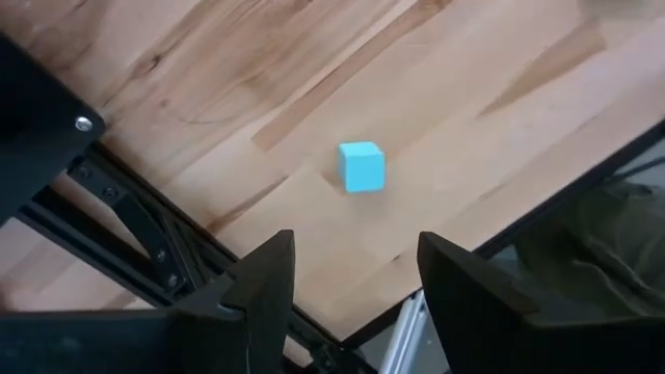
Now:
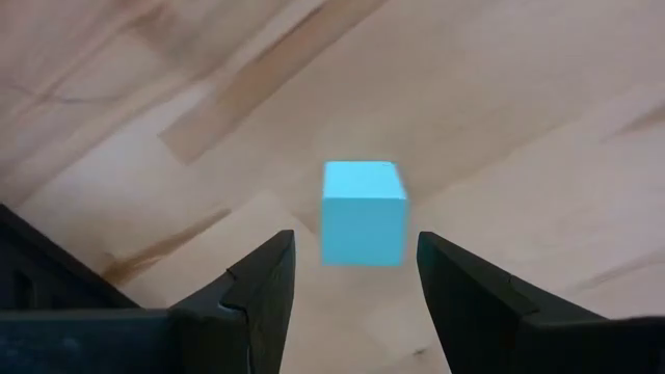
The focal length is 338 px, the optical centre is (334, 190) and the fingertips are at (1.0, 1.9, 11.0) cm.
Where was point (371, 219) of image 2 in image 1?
[369, 164]
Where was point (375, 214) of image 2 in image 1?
[371, 162]
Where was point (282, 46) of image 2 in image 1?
[319, 86]
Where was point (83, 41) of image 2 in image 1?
[218, 91]
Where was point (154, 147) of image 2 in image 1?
[247, 145]
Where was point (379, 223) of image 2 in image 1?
[373, 166]
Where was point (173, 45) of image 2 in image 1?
[264, 90]
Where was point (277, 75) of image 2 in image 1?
[316, 101]
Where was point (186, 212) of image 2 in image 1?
[262, 180]
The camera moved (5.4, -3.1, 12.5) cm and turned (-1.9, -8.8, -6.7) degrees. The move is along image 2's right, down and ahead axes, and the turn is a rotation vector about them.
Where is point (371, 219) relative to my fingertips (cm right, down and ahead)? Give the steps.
Same point in image 1: (369, 164)
Lens distortion: small
Without the rotation = (369, 164) rotated by (1.9, 8.8, 6.7) degrees = (426, 159)
Shift in y = 159 − 219 = -60 px
Pixels from centre = 159 − 190 = -31 px
Depth = (focal length × move down − pixels from centre × move ahead) / shift = (338 × (-3.1) − (-31) × 12.5) / (-60) = (-1047.8 − (-387.5)) / (-60) = -660.3 / (-60) = 11.0 cm
Right of the camera = (x − centre x) × depth / focal length = (371 − 334) × 11.0 / 338 = 1.2 cm
Down from the camera = (y − centre y) × depth / focal length = (219 − 190) × 11.0 / 338 = 0.9 cm
From the fingertips = (right, down, depth) − fingertips = (1.2, 0.9, 11.0) − (1.0, 1.9, 11.0) = (0.2, -1.0, 0.0) cm
Between the fingers? yes
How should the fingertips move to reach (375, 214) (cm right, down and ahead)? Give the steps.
Same point in image 1: (371, 162)
Lens distortion: small
Without the rotation = (371, 162) rotated by (1.9, 8.8, 6.7) degrees = (429, 157)
Shift in y = 157 − 214 = -57 px
Pixels from centre = 157 − 190 = -33 px
Depth = (focal length × move down − pixels from centre × move ahead) / shift = (338 × (-3.1) − (-33) × 12.5) / (-57) = (-1047.8 − (-412.5)) / (-57) = -635.3 / (-57) = 11.1 cm
Right of the camera = (x − centre x) × depth / focal length = (375 − 334) × 11.1 / 338 = 1.3 cm
Down from the camera = (y − centre y) × depth / focal length = (214 − 190) × 11.1 / 338 = 0.8 cm
From the fingertips = (right, down, depth) − fingertips = (1.3, 0.8, 11.1) − (1.0, 1.9, 11.0) = (0.3, -1.1, 0.1) cm
Between the fingers? maybe
